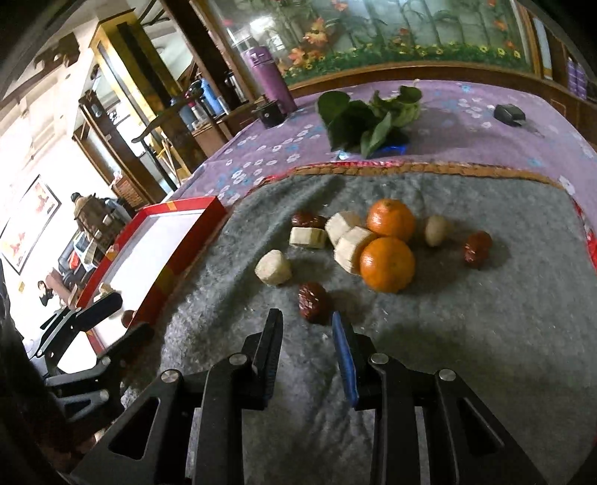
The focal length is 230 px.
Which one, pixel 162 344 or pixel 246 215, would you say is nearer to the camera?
pixel 162 344

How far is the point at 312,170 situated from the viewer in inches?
9.80

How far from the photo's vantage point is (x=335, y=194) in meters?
0.222

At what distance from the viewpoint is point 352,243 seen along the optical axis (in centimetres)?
14.1

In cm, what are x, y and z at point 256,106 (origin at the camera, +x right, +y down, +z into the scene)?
(-32.1, -101.7, 128.7)

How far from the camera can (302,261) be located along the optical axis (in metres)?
0.185

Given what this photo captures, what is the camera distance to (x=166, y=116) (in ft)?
2.766

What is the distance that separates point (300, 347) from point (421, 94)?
0.292 m

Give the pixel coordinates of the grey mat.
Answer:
(466, 354)

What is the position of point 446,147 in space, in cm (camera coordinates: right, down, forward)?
(16.9, -12.9, 21.2)

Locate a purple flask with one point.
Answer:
[269,80]

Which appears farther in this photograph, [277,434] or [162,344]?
[162,344]

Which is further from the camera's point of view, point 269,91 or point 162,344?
point 269,91

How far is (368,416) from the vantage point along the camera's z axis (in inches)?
3.85

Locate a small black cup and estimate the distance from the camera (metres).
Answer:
[272, 111], 0.479 metres

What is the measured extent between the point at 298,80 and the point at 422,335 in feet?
4.873

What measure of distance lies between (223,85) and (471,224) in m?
1.774

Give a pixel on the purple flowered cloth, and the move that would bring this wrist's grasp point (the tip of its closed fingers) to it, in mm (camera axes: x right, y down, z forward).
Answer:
(485, 146), offset (222, -173, 63)

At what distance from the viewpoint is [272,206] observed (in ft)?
0.811

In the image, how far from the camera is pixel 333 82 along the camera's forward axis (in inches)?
39.77

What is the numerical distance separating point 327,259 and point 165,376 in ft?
0.456
